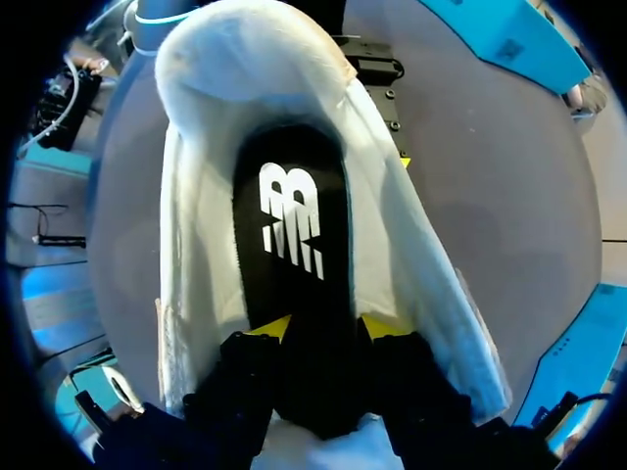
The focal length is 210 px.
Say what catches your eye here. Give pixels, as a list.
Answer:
- black insole (295,225)

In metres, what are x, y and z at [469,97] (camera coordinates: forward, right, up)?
(0.130, 0.142, 0.143)

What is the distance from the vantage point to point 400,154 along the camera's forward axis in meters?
0.090

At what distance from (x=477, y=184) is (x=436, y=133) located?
0.054 m

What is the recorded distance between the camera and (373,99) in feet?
0.292

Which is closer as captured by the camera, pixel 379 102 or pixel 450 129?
pixel 379 102

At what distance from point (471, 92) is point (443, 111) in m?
0.061

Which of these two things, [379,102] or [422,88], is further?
[422,88]

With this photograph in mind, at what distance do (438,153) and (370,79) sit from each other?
0.269 ft

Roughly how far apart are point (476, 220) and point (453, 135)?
0.074m

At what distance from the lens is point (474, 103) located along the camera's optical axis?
130 millimetres

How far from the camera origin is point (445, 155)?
0.439 ft

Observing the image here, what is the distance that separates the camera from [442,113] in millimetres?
133

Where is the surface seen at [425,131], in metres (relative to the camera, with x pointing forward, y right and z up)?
(0.134, 0.078, 0.087)

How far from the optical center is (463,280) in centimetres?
13.1

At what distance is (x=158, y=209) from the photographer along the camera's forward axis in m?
0.147

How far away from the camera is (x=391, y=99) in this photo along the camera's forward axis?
3.52 inches
